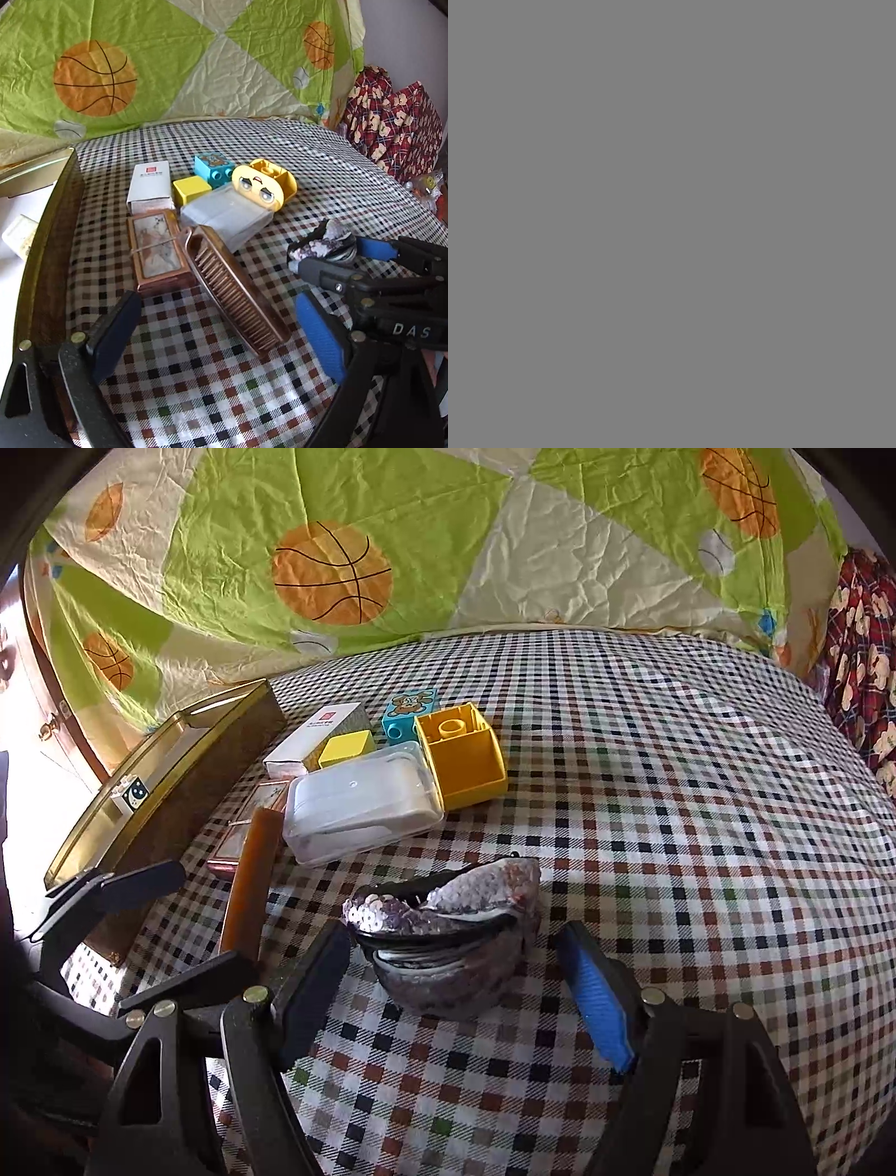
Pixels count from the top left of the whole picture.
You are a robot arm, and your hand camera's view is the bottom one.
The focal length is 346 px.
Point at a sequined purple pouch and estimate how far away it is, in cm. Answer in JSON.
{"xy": [448, 941], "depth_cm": 9.5}
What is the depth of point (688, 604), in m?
0.281
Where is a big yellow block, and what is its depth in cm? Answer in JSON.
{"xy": [462, 759], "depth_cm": 15.2}
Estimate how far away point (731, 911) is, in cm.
11.0
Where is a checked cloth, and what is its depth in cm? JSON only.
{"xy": [701, 839], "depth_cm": 13.7}
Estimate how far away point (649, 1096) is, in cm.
4.2
